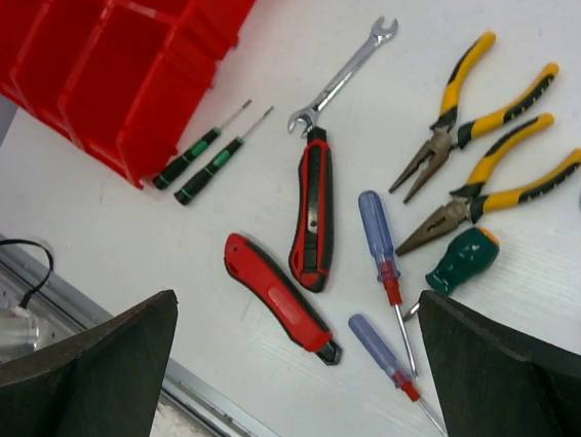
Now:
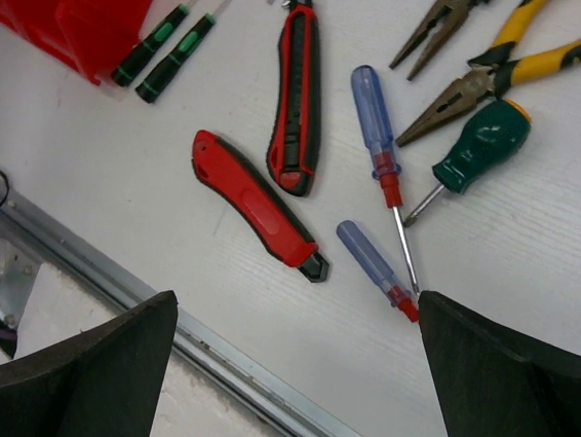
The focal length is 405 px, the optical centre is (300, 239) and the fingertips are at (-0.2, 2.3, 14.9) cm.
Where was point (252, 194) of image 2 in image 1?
[276, 290]
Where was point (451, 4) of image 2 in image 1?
[434, 149]
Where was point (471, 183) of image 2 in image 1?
[455, 289]
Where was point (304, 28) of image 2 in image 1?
[320, 157]
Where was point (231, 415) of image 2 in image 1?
out of view
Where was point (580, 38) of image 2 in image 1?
[531, 182]
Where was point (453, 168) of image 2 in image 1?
[441, 278]
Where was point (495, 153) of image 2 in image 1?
[473, 268]
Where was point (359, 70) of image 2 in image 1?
[365, 194]
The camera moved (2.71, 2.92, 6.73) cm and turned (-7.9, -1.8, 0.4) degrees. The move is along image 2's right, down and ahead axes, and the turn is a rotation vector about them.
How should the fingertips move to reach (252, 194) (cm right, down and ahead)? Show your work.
Same point in image 1: (276, 290)
Lens distortion: small
Without the rotation = (276, 290) rotated by (7.9, 1.8, -0.4) degrees = (289, 234)
Shift in y = 234 - 194 = 40 px
Pixels from centre = 234 - 239 = -5 px
Depth = (focal length * move down - pixels from centre * move ahead) / shift = (405 * 2.92 - (-5) * 6.73) / 40 = (1182.6 - (-33.65)) / 40 = 1216.25 / 40 = 30.4 cm
Right of the camera = (x - centre x) * depth / focal length = (252 - 300) * 30.4 / 405 = -3.6 cm
Down from the camera = (y - centre y) * depth / focal length = (194 - 239) * 30.4 / 405 = -3.4 cm
Offset = (right, down, depth) - fingertips = (-3.6, -3.4, 30.4) - (-0.2, 2.3, 14.9) = (-3.4, -5.7, 15.5) cm
Is that point where the fingertips would close? no
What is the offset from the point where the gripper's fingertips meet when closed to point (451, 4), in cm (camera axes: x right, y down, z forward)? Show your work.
Same point in image 1: (434, 149)
Lens distortion: small
Without the rotation = (434, 149) rotated by (7.9, 1.8, -0.4) degrees = (453, 86)
Shift in y = 86 - 4 = 82 px
Pixels from centre = 86 - 239 = -153 px
Depth = (focal length * move down - pixels from centre * move ahead) / shift = (405 * 2.92 - (-153) * 6.73) / 82 = (1182.6 - (-1029.69)) / 82 = 2212.29 / 82 = 27.0 cm
Right of the camera ~ 10.2 cm
Down from the camera ~ -15.8 cm
Offset = (right, down, depth) - fingertips = (10.2, -15.8, 27.0) - (-0.2, 2.3, 14.9) = (10.4, -18.1, 12.1) cm
Is that point where the fingertips would close? no
